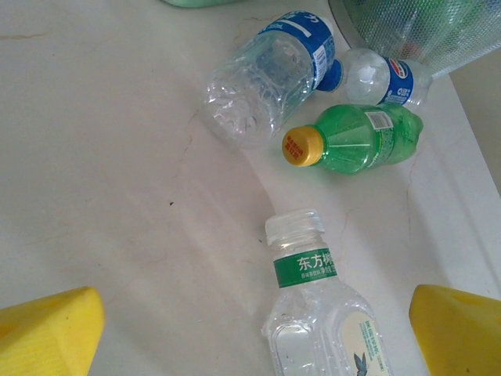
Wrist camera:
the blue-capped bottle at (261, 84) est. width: 57 millimetres.
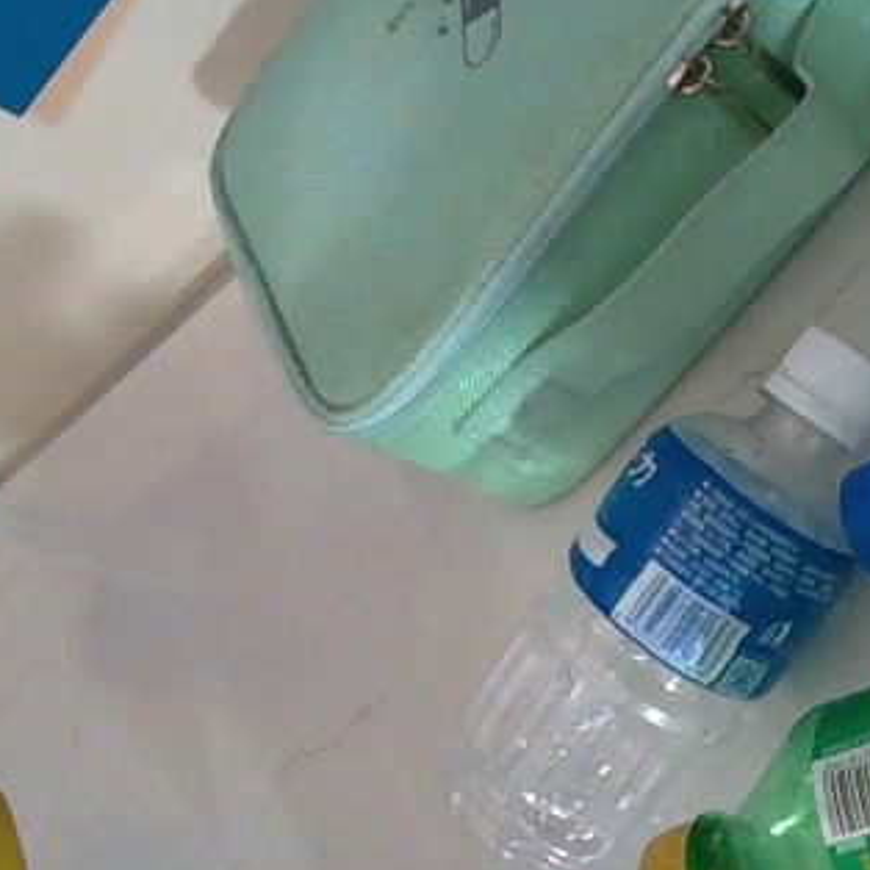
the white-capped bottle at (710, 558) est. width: 60 millimetres.
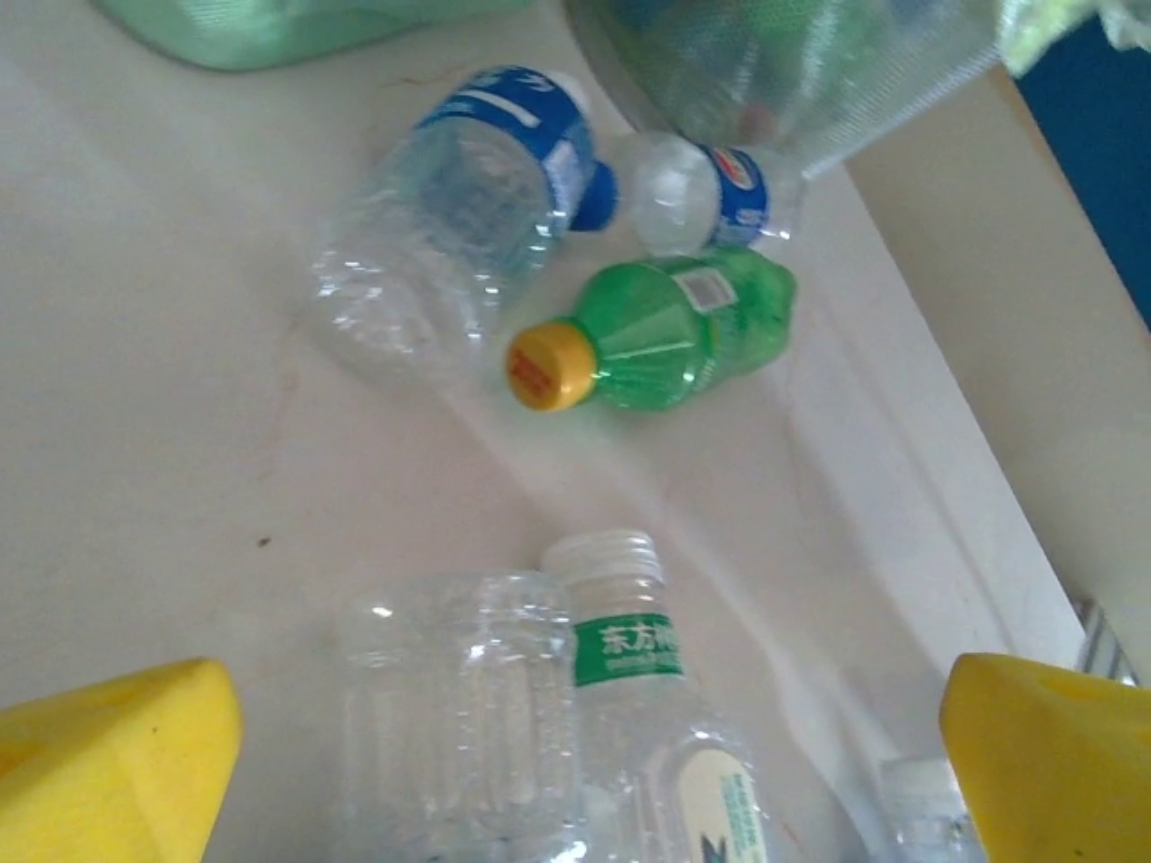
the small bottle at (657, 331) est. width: 57 millimetres.
